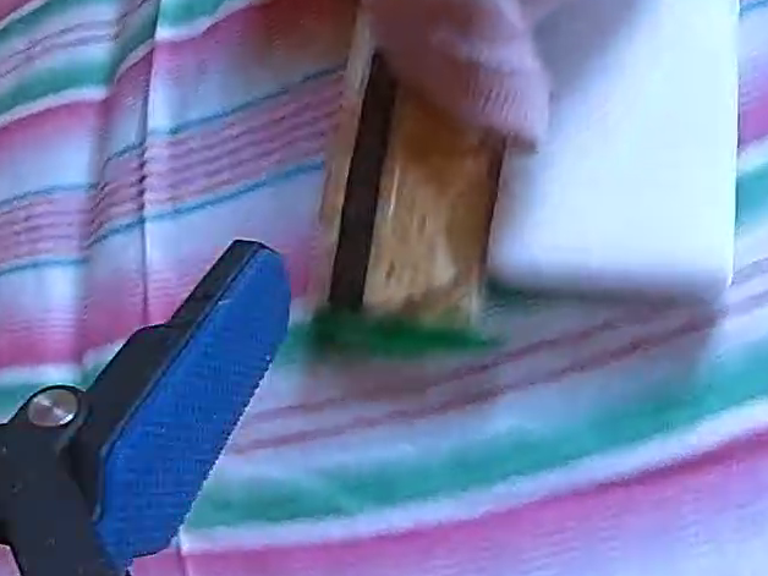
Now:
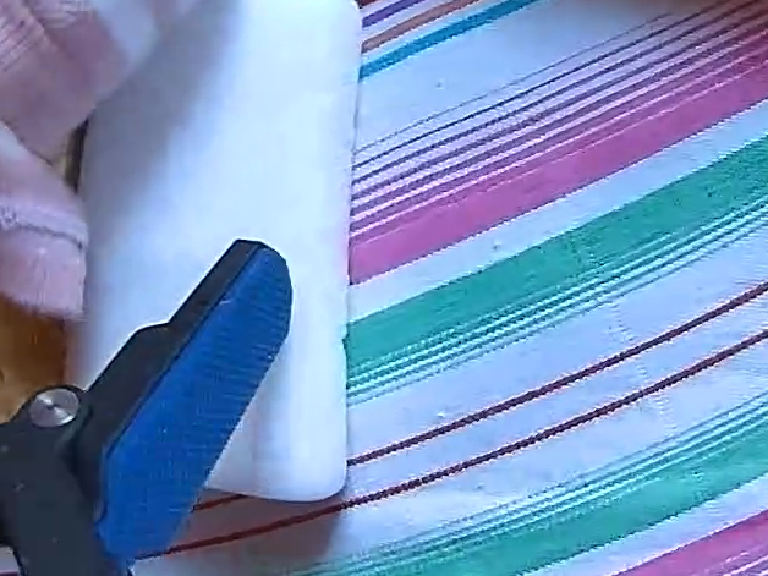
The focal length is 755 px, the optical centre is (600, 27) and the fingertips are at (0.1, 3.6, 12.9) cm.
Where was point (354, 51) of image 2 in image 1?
out of view
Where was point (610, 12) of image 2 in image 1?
out of view
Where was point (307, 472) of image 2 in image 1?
[710, 276]
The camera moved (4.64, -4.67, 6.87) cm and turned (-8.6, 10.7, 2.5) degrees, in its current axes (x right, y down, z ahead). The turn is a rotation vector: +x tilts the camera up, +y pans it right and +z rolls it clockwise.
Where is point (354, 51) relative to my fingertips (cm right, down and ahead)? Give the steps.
Same point in image 1: out of view, so can't triangulate
Depth ≈ 14.1 cm
Right of the camera ≈ -4.8 cm
Down from the camera ≈ 0.5 cm
Offset = (right, down, depth) - fingertips = (-4.8, 0.5, 14.1) - (0.1, 3.6, 12.9) = (-4.9, -3.1, 1.2) cm
Between the fingers? no
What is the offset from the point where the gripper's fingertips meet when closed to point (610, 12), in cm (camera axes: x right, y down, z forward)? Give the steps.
Same point in image 1: out of view, so can't triangulate
Depth ≈ 15.0 cm
Right of the camera = (x - centre x) × depth / focal length = (610 - 600) × 15.0 / 755 = 0.2 cm
Down from the camera = (y - centre y) × depth / focal length = (12 - 27) × 15.0 / 755 = -0.3 cm
Offset = (right, down, depth) - fingertips = (0.2, -0.3, 15.0) - (0.1, 3.6, 12.9) = (0.1, -3.9, 2.1) cm
Between the fingers? no
